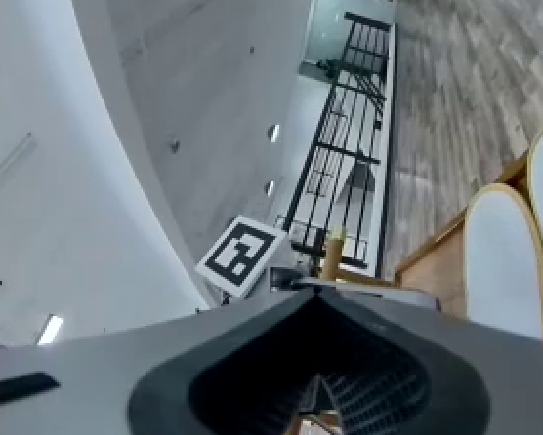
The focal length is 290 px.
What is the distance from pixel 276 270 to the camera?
233mm

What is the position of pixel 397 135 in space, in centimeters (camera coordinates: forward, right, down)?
(326.7, 152.3, -96.0)

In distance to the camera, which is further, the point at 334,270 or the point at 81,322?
the point at 81,322

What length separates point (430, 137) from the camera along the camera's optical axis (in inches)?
85.29

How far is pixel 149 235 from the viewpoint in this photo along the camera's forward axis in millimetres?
3471

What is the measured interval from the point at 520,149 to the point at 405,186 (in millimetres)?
1600

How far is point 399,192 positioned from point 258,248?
9.173 feet

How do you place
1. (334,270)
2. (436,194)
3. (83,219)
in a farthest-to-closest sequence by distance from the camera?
(83,219) → (436,194) → (334,270)

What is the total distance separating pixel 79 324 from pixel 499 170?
550.7 cm

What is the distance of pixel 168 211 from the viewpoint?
3017 mm

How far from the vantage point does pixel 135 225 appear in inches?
133.28

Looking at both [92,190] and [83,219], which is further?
[83,219]

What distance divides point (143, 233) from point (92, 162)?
1240 millimetres

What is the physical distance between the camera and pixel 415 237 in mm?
2072

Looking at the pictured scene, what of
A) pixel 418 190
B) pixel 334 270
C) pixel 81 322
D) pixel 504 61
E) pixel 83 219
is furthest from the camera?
pixel 81 322

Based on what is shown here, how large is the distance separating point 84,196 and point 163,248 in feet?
3.633

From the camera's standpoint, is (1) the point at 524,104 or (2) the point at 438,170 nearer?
(1) the point at 524,104

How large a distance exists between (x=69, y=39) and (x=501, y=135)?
2.273 metres

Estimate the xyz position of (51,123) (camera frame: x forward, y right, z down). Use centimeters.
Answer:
(215.7, -185.8, -67.8)

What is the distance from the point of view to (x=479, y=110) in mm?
1407

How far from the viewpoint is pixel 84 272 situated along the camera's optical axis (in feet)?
13.170

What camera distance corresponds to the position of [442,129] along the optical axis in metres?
1.950

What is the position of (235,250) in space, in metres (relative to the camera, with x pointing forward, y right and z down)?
(0.261, -0.031, 0.029)
